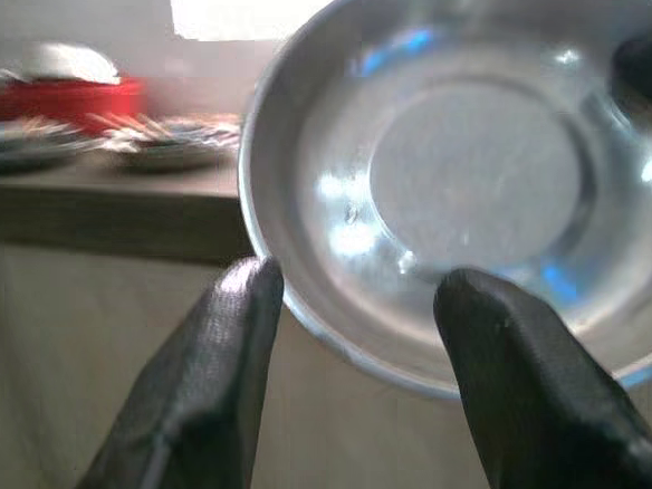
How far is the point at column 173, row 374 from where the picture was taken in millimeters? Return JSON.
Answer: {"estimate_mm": 61}
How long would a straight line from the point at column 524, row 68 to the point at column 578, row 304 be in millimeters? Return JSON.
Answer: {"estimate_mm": 92}
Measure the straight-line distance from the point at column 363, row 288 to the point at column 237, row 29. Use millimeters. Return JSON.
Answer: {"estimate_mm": 991}
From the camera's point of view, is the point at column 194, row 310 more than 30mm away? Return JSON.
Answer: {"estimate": true}
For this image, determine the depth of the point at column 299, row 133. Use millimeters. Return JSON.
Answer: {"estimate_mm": 178}
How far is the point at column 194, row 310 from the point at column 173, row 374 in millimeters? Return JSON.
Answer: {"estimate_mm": 14}
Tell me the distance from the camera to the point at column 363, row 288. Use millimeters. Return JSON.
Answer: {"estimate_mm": 168}
